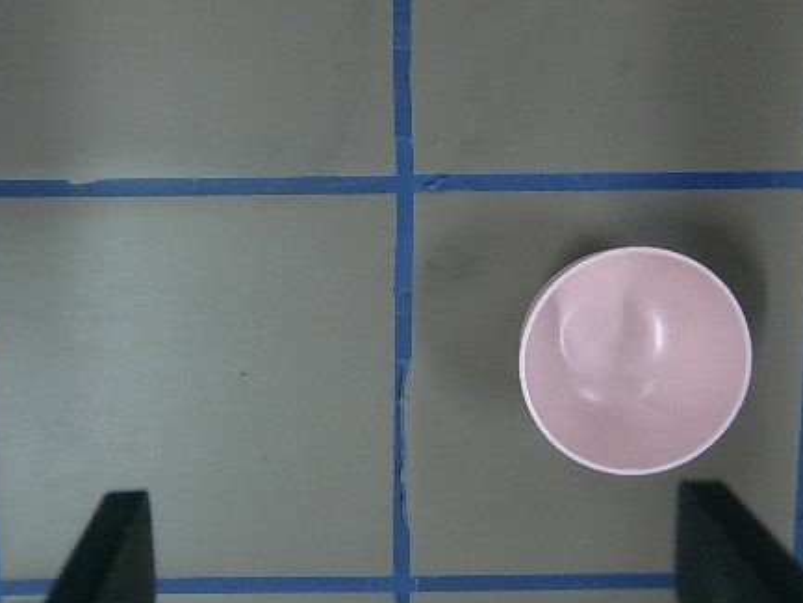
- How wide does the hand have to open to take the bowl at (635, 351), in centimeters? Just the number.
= 11.8
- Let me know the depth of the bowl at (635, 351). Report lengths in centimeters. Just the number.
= 48.9
